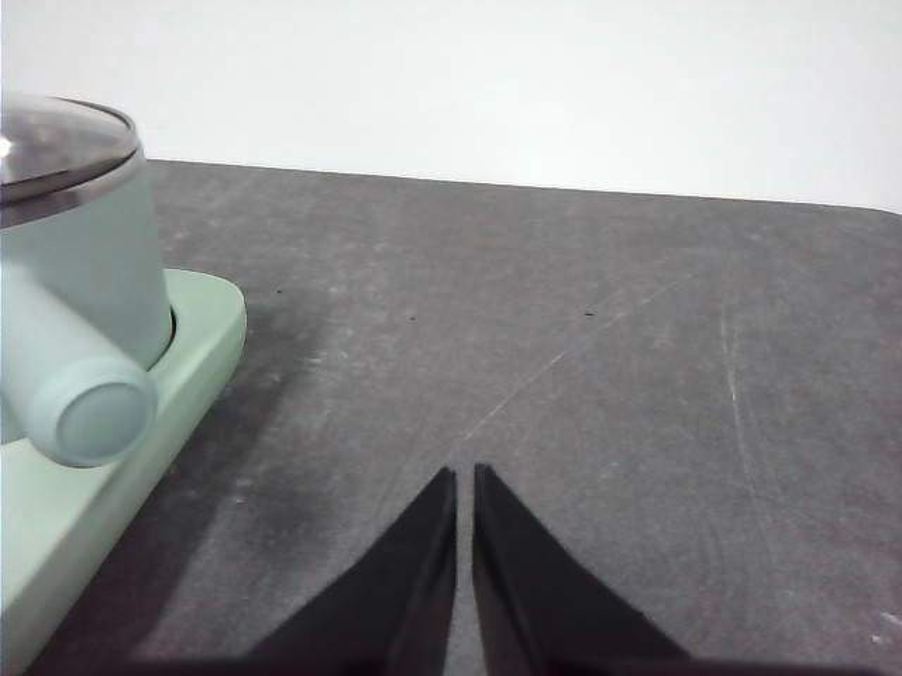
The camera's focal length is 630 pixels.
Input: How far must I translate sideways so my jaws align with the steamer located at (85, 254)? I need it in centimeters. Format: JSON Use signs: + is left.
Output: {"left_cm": 13.5}
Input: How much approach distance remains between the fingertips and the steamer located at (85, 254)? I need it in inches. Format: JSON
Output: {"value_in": 4.7}
